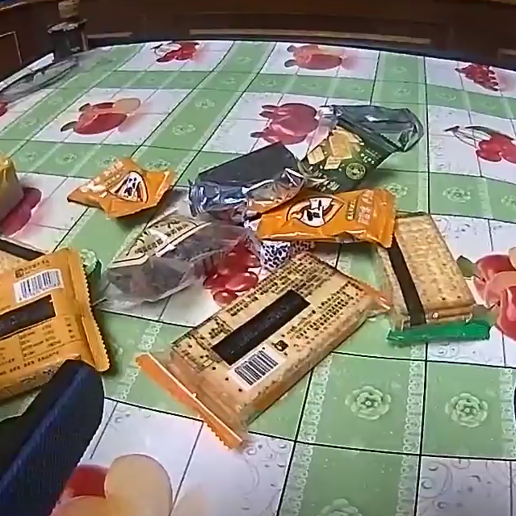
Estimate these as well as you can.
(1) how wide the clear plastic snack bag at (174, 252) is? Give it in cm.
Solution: 4.4 centimeters.
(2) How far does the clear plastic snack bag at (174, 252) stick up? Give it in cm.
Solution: 4.0 centimeters.
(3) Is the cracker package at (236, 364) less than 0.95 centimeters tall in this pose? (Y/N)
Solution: N.
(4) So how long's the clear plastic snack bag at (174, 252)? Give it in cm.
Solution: 9.1 centimeters.
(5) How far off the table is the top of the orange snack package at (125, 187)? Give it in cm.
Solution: 2.1 centimeters.
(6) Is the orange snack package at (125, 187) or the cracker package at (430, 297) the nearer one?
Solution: The cracker package.
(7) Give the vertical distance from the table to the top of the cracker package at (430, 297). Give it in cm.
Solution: 1.9 centimeters.
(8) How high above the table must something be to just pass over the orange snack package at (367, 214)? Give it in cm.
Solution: 3.2 centimeters.
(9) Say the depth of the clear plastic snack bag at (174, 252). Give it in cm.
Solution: 27.6 centimeters.
